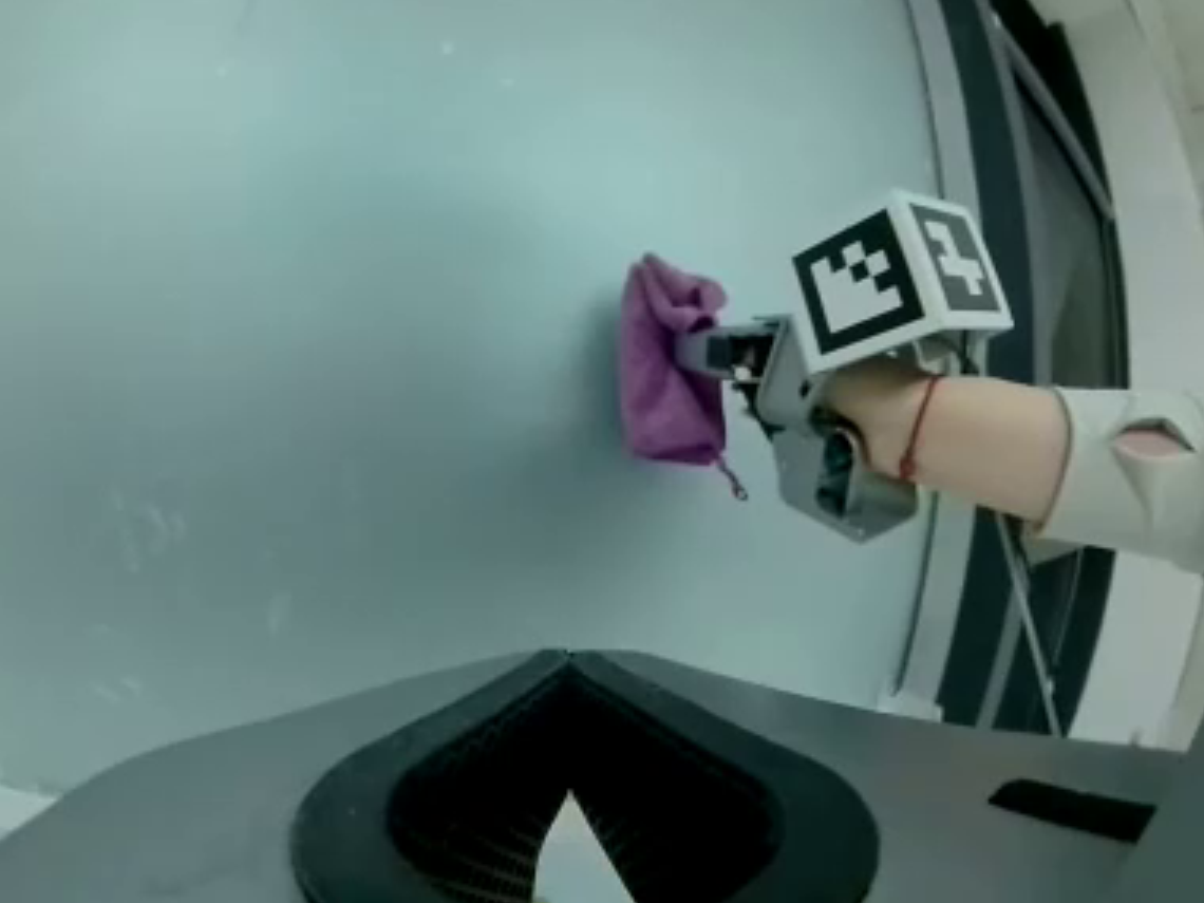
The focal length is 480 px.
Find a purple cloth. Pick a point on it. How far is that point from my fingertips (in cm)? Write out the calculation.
Where the fingertips would meet: pixel (584, 639), depth ≈ 11.0 cm
Purple cloth: pixel (676, 419), depth ≈ 31.9 cm
Forward = object depth - fingertip depth = 31.9 - 11.0 = 20.9 cm
Right of the fingertips ≈ 7.6 cm
Down from the fingertips ≈ -5.3 cm
Straight-line distance = √(forward² + right² + down²) = √(20.9² + 7.6² + (-5.3)²) = 22.9 cm
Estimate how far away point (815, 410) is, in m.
0.223
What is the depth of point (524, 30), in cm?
30.7
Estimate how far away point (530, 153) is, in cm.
31.1
